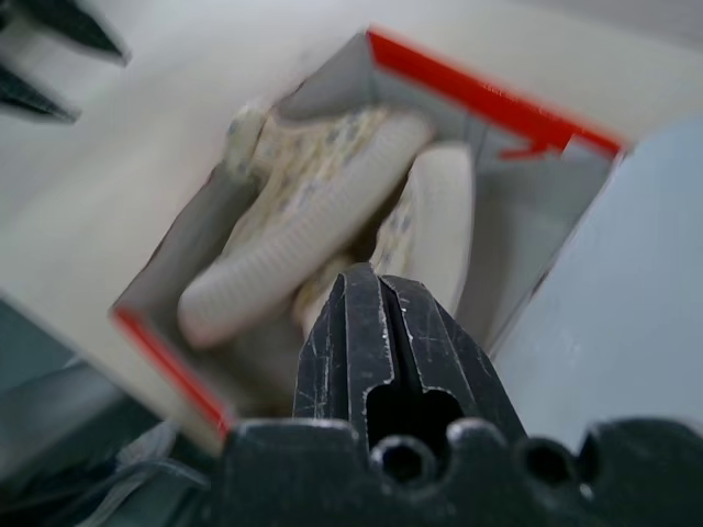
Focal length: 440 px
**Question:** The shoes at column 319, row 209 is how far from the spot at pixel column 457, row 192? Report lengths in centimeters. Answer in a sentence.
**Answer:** From the spot at pixel column 457, row 192 to the shoes at column 319, row 209 it is 6.4 centimeters.

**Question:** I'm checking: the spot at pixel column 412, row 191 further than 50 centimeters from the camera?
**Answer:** No.

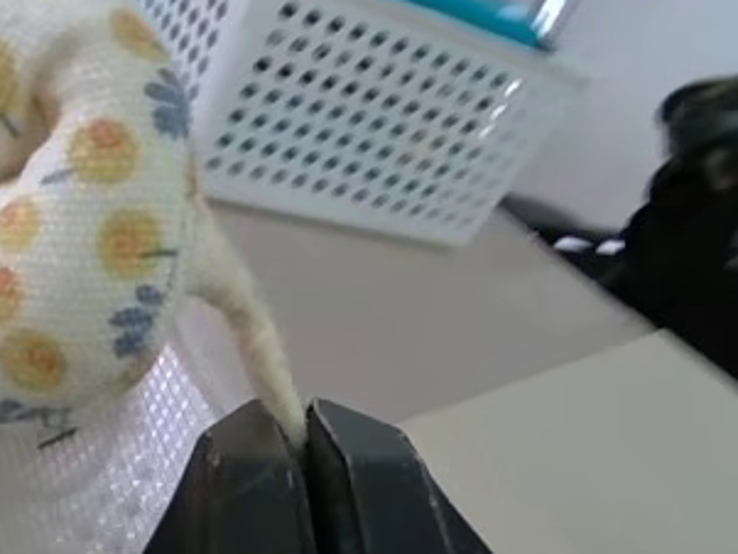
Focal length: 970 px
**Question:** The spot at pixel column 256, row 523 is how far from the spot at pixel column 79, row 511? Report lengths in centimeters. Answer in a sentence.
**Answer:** From the spot at pixel column 79, row 511 to the spot at pixel column 256, row 523 it is 6.8 centimeters.

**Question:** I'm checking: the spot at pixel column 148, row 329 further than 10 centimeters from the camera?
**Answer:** No.

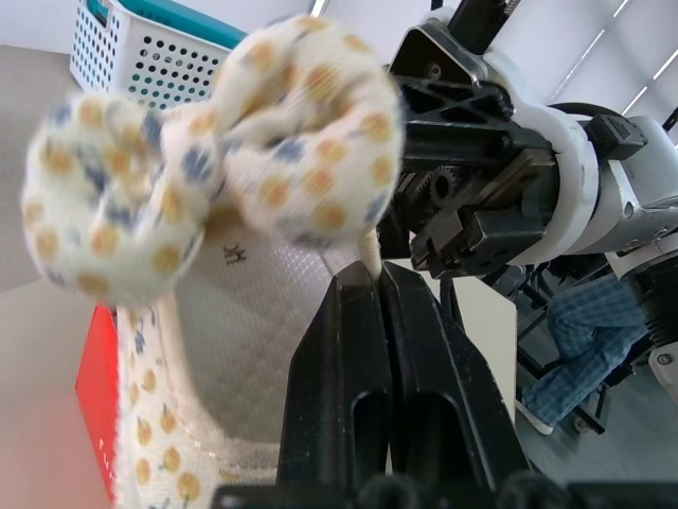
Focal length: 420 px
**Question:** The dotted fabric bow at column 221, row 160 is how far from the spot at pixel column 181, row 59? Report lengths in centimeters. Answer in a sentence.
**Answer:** From the spot at pixel column 181, row 59 to the dotted fabric bow at column 221, row 160 it is 50.4 centimeters.

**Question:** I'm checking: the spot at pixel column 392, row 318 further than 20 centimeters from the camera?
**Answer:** No.

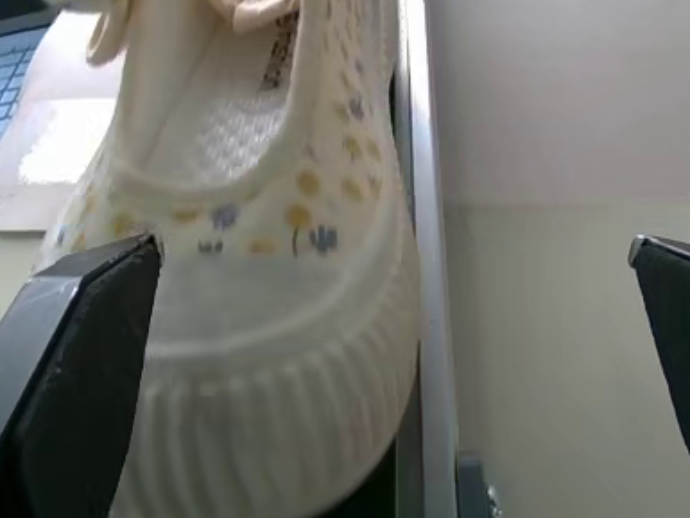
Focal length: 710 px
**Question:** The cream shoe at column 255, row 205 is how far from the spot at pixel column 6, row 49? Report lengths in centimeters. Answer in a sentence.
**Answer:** From the spot at pixel column 6, row 49 to the cream shoe at column 255, row 205 it is 50.6 centimeters.

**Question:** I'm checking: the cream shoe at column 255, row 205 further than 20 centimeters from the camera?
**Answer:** No.

